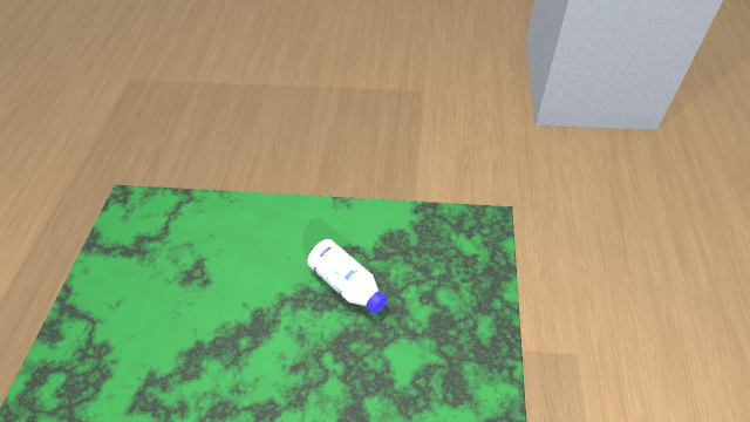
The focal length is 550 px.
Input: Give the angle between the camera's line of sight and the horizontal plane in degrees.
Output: 52
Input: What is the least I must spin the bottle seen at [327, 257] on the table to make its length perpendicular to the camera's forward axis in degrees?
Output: 45
